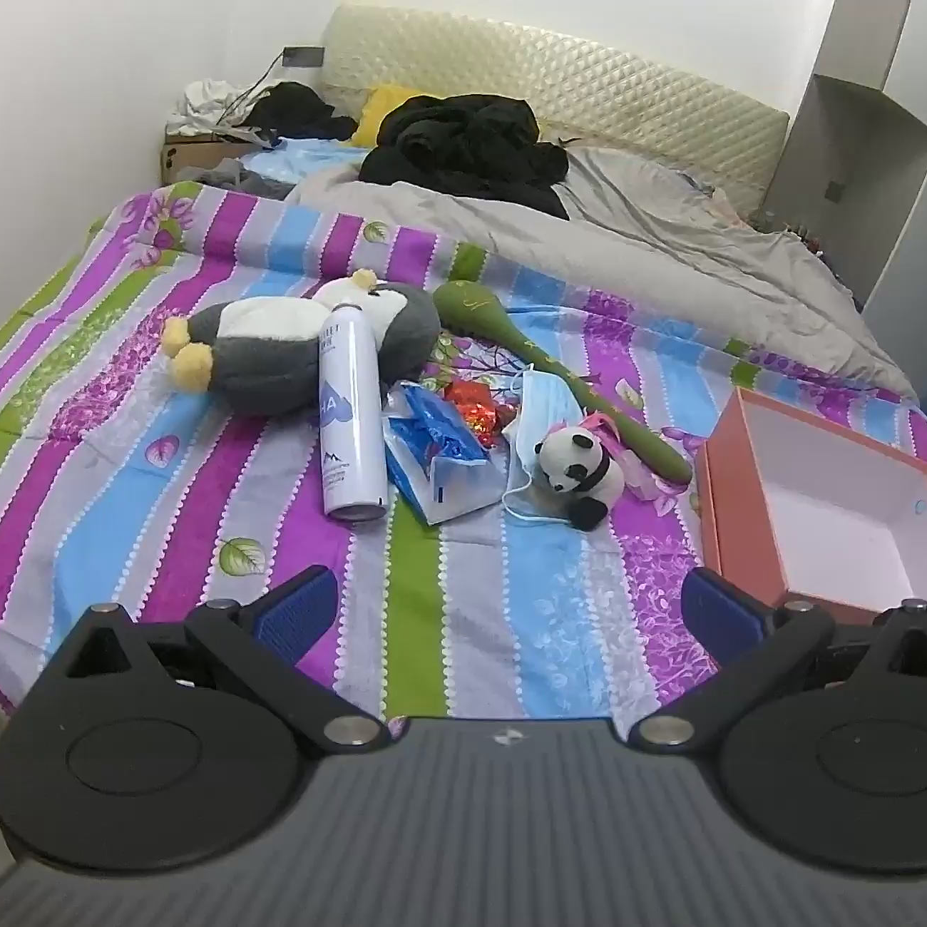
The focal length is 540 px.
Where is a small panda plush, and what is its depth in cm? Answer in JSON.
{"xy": [573, 458], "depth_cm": 48.9}
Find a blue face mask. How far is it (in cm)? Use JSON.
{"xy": [549, 403], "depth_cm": 60.7}
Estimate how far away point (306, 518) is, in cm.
45.2
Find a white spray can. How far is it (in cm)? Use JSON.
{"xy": [355, 484], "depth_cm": 44.4}
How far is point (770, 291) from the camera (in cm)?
101.2
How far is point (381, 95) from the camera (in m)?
1.555
